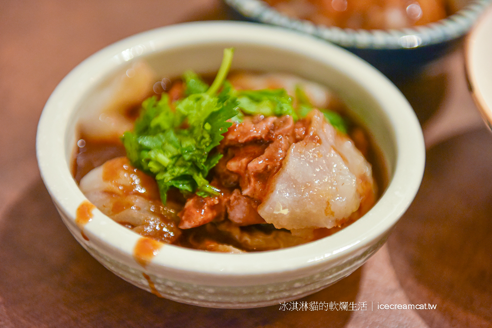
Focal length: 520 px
how far is the glossy dumpling wrapper at (319, 180) from the green herb garnish at (202, 129) in real life
A. 4.2 cm B. 2.9 cm
=> A
The glossy dumpling wrapper at (319, 180) is how far from the camera?
A. 66.2 cm B. 16.0 cm C. 32.5 cm D. 134.8 cm
=> B
Give me the range from the camera to the green herb garnish at (202, 129).
A. 9.9 cm B. 17.2 cm C. 3.3 cm D. 5.7 cm
=> B
